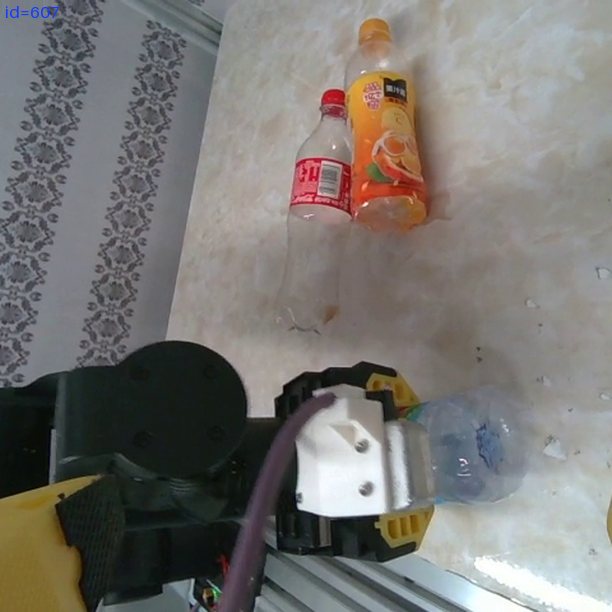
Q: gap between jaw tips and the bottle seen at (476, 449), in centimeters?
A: 23.0
